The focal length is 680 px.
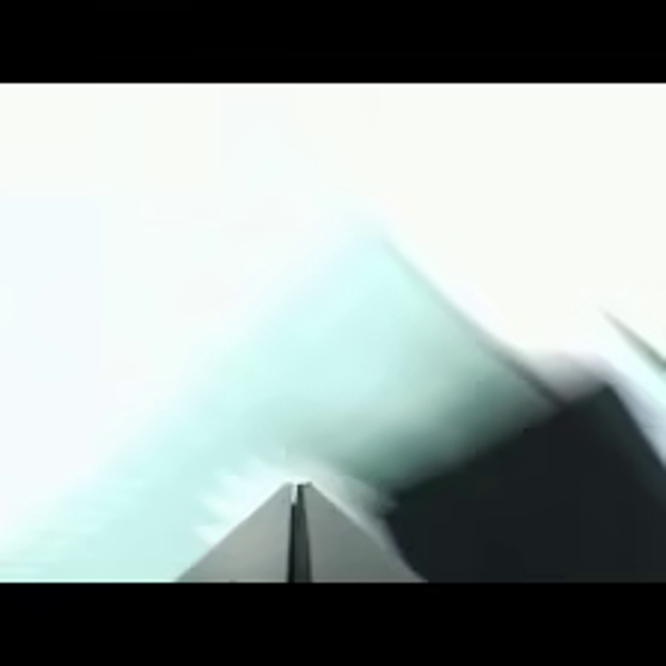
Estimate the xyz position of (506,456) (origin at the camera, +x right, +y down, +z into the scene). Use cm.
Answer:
(14.1, 5.6, 44.1)

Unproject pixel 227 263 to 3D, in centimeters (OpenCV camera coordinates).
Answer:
(-4.4, -7.6, 48.6)

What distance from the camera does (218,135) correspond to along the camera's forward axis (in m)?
0.49

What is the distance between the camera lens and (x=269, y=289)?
1.578 ft

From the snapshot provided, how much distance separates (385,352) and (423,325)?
3.1 cm

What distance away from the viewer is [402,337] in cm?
46.2

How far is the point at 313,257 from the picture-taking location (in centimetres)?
47.6

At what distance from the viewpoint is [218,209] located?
0.49 meters

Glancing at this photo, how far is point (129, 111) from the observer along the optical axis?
1.631 feet

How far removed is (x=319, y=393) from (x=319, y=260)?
3.68 inches

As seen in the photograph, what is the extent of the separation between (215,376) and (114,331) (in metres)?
0.08

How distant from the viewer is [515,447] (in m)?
0.44

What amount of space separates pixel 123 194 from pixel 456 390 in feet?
0.91

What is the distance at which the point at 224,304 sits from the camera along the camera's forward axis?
19.11 inches

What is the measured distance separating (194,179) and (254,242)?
64 millimetres

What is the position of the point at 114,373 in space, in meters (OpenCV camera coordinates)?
(-0.127, 0.002, 0.496)

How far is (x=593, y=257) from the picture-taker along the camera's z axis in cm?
44.3

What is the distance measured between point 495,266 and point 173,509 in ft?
0.91
